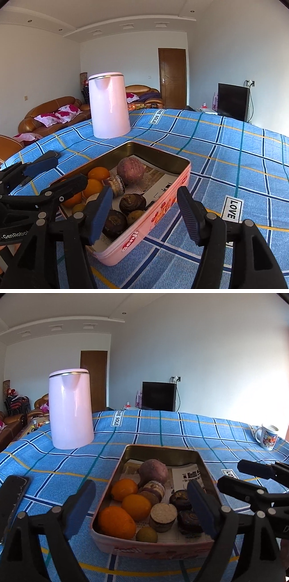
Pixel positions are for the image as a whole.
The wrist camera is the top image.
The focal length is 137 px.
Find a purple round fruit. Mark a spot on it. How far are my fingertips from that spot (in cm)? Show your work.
Where the fingertips would meet: at (145, 190), depth: about 12.9 cm
Purple round fruit: at (131, 171), depth: about 21.6 cm
Ahead = object depth - fingertip depth = 21.6 - 12.9 = 8.7 cm
Right of the fingertips: about -2.1 cm
Down from the fingertips: about -0.8 cm
Straight-line distance = sqrt(ahead^2 + right^2 + down^2) = sqrt(8.7^2 + (-2.1)^2 + (-0.8)^2) = 9.0 cm
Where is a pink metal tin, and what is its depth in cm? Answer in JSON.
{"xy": [164, 200], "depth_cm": 16.3}
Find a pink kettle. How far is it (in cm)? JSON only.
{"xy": [109, 106], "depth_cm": 40.0}
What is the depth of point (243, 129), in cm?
34.3
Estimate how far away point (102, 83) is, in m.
0.357
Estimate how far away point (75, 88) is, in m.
3.424
